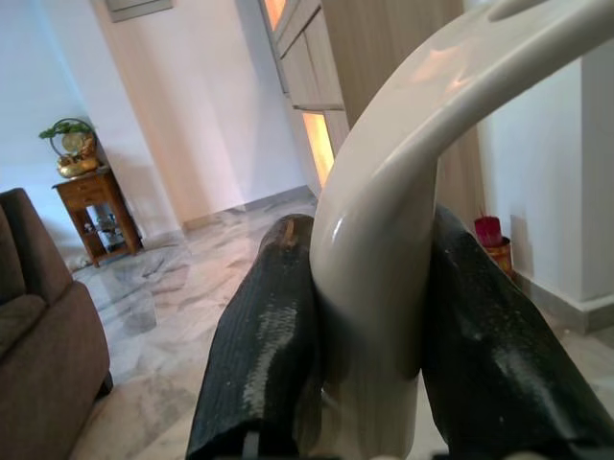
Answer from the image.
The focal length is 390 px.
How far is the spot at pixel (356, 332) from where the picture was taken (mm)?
Maybe 66 mm.

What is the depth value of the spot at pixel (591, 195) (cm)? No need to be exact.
Approximately 94 cm.

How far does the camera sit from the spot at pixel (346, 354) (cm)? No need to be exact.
The spot at pixel (346, 354) sits about 7 cm away.

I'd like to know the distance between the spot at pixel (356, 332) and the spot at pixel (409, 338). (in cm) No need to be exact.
Estimated: 1 cm.

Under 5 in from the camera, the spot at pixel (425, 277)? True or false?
true

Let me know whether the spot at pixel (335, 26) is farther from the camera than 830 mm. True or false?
true

